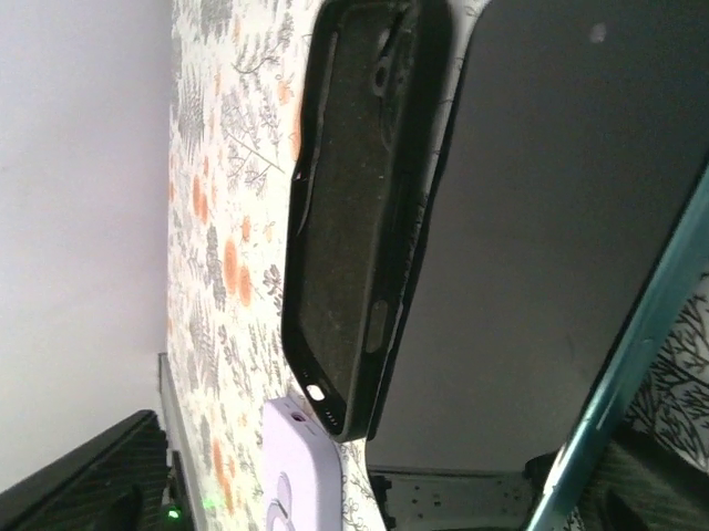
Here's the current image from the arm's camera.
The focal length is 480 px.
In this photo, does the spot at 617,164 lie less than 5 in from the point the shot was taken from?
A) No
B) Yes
B

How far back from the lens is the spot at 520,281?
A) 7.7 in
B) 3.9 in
B

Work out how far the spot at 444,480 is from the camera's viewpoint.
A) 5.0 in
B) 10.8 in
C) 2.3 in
A

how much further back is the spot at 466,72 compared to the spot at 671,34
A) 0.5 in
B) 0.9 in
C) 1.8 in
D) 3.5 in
C

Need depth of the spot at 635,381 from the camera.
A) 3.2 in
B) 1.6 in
A

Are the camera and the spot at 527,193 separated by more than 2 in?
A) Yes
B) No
A

